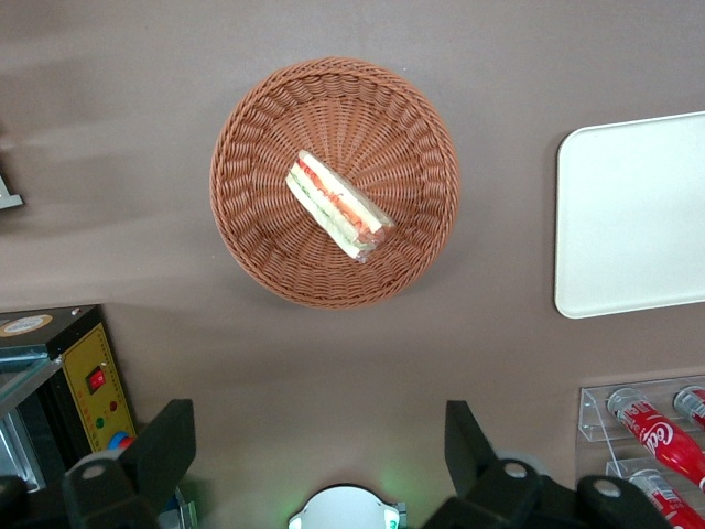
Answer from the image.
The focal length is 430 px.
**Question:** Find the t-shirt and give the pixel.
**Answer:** This photo doesn't show any t-shirt.

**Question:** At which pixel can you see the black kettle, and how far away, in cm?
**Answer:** I don't see a black kettle.

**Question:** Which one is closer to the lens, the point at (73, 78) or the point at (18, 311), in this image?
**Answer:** the point at (73, 78)

